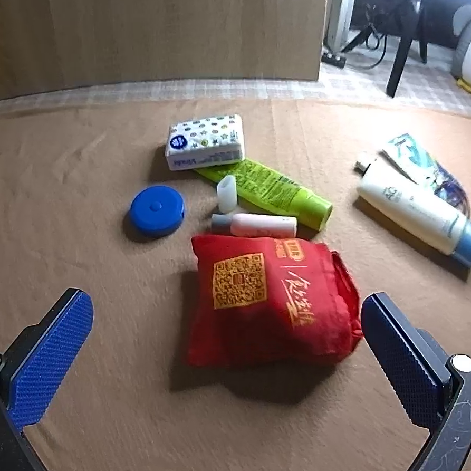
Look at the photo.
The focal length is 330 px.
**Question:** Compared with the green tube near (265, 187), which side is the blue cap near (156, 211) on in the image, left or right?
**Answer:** left

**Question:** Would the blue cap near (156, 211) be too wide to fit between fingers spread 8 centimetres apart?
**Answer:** nope

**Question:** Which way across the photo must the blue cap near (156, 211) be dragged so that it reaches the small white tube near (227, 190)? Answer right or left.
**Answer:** right

